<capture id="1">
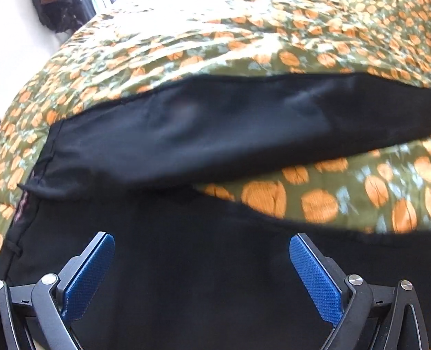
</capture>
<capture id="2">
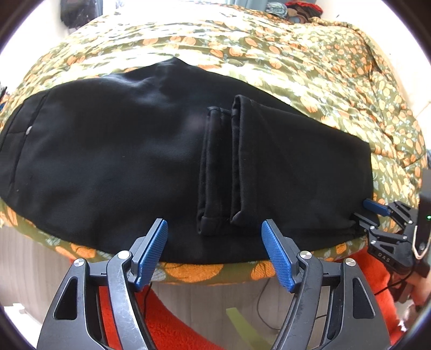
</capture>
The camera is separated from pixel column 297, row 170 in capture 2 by 6.7 in.
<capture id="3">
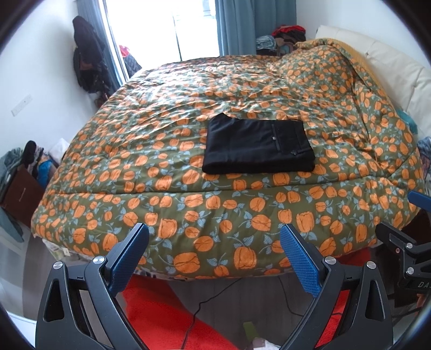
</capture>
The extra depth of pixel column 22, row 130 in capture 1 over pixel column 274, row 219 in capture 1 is 6.5 in.
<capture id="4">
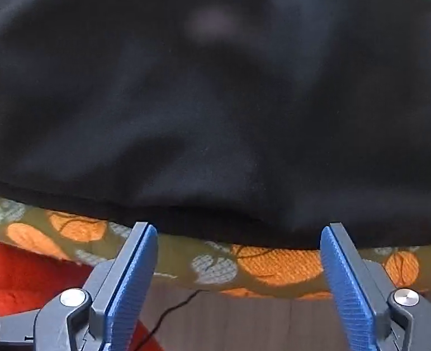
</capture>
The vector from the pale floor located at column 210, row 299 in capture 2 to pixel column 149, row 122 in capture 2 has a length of 23.5 in.
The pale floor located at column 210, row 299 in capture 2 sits 19.1 in from the camera.
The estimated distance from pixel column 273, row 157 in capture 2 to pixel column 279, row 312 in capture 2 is 27.1 in.
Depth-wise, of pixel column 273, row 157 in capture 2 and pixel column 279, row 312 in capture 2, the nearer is pixel column 273, row 157 in capture 2.
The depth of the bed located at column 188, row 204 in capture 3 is 14.9 in.
